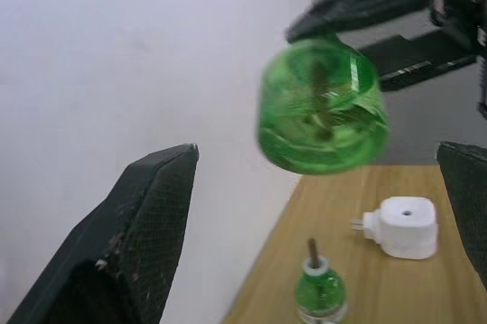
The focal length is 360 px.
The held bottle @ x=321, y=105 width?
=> 4.3 cm
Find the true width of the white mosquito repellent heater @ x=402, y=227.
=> 8.9 cm
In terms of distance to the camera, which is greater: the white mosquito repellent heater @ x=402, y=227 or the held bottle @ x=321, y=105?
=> the white mosquito repellent heater
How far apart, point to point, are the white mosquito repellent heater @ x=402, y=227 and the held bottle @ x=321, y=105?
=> 28.0 cm
